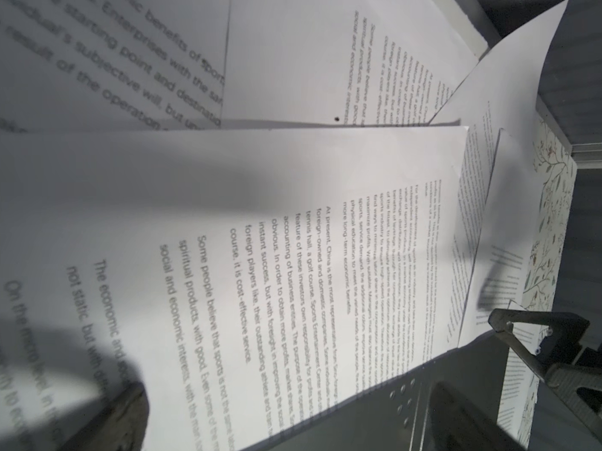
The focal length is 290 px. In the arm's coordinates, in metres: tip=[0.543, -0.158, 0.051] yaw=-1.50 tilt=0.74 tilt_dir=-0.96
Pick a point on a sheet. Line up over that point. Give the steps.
Sheet: pixel (345, 51)
Spot straight below the gripper: (237, 358)
Gap right in the picture ~ 0.056 m
Gap up in the picture ~ 0.126 m
Picture right, in the arm's axes = (cos(yaw), sin(yaw)) = (cos(-1.50), sin(-1.50)) = (0.071, -0.997)
Picture up, in the arm's axes = (-sin(yaw), cos(yaw)) = (0.997, 0.071)
Move = gap right * picture right + gap up * picture up = 0.056 * (0.071, -0.997) + 0.126 * (0.997, 0.071) = (0.130, -0.047) m
Target = tip + move = (0.543, -0.158) + (0.130, -0.047) = (0.673, -0.205) m
Distance to move = sqrt(0.130**2 + (-0.047)**2) = 0.138 m
Already lined up (within 0.02 m)? 0.138 >= 0.02, so no
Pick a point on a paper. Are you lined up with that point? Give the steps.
Paper: pixel (223, 266)
Spot straight below the gripper: (237, 358)
Gap right in the picture ~ -0.006 m
Gap up in the picture ~ 0.038 m
Picture right, in the arm's axes = (cos(yaw), sin(yaw)) = (cos(-1.50), sin(-1.50)) = (0.071, -0.997)
Picture up, in the arm's axes = (-sin(yaw), cos(yaw)) = (0.997, 0.071)
Move = gap right * picture right + gap up * picture up = -0.006 * (0.071, -0.997) + 0.038 * (0.997, 0.071) = (0.037, 0.009) m
Target = tip + move = (0.543, -0.158) + (0.037, 0.009) = (0.580, -0.149) m
Distance to move = sqrt(0.037**2 + 0.009**2) = 0.038 m
Lined up (within 0.02 m)? 0.038 >= 0.02, so no
